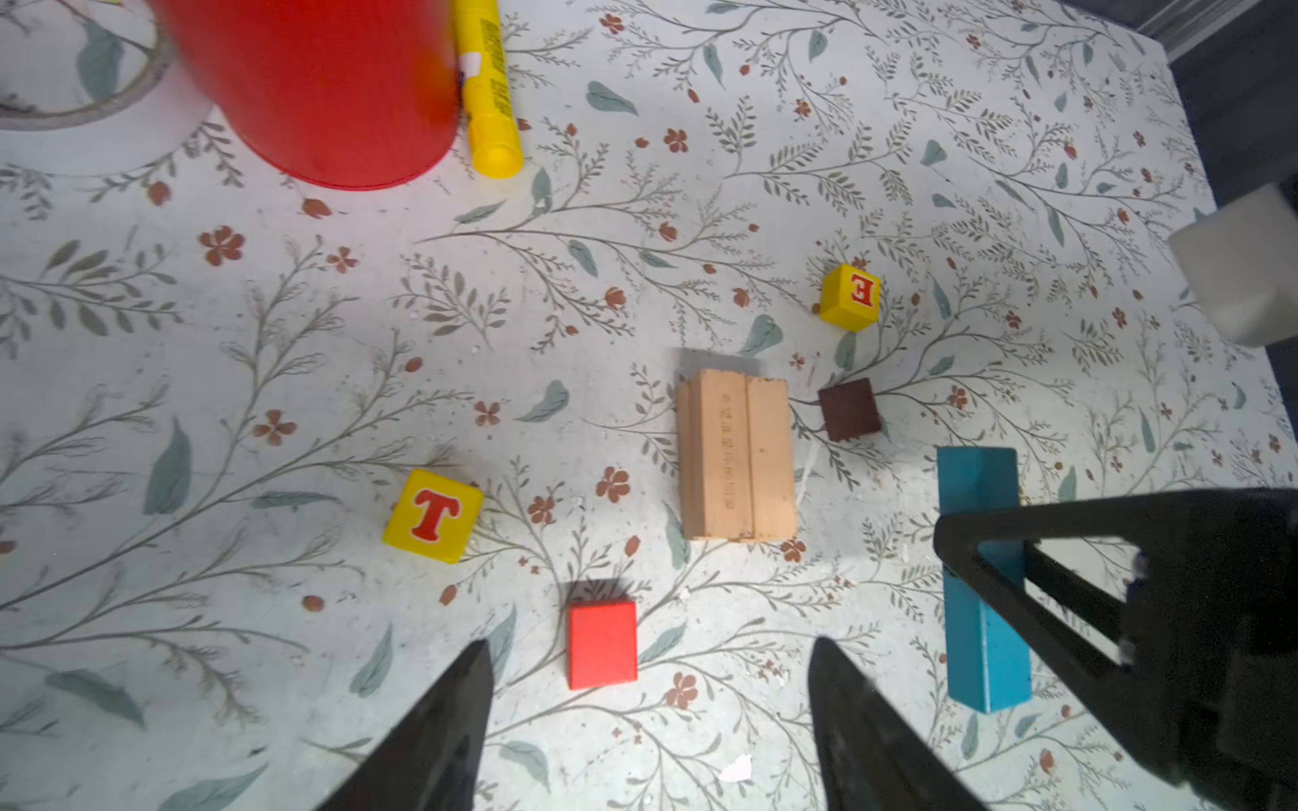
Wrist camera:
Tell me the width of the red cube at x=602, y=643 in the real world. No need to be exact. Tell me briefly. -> The red cube at x=602, y=643: about 3 cm.
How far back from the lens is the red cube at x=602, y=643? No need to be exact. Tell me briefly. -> Depth: 20 cm.
